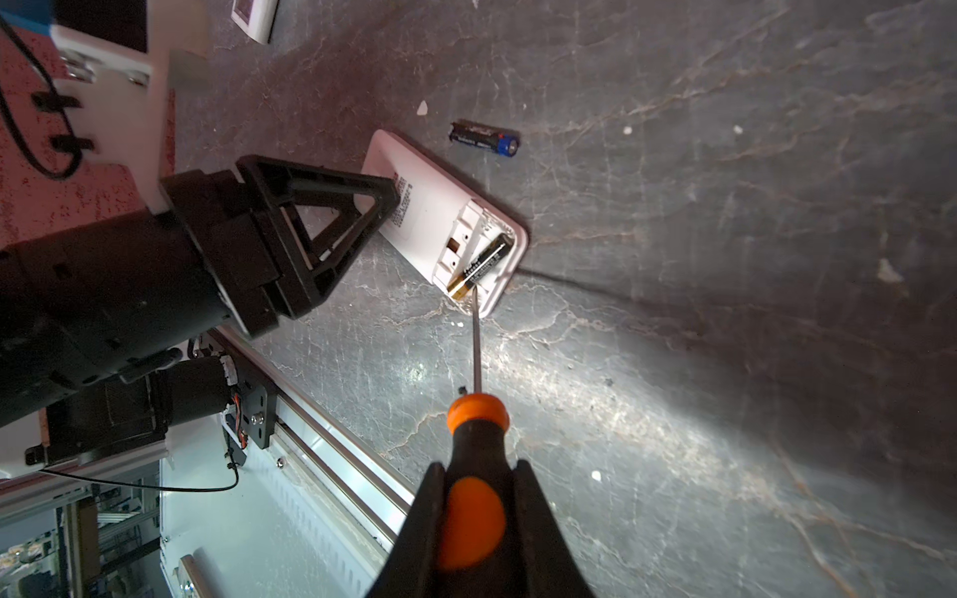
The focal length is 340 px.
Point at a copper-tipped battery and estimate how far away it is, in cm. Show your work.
Pixel: (463, 283)
Opposite edges: (451, 295), (509, 238)
Span in pixels = sqrt((509 - 451)^2 + (295 - 238)^2) = 81 px
Physical span ≈ 4.5 cm
Depth = focal length * physical span / span in pixels = 340 * 4.5 / 81 = 18.9 cm
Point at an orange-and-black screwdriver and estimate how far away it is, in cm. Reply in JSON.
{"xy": [480, 542], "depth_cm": 6.6}
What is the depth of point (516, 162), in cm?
17.6
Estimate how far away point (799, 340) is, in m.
0.117
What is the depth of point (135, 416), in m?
0.296
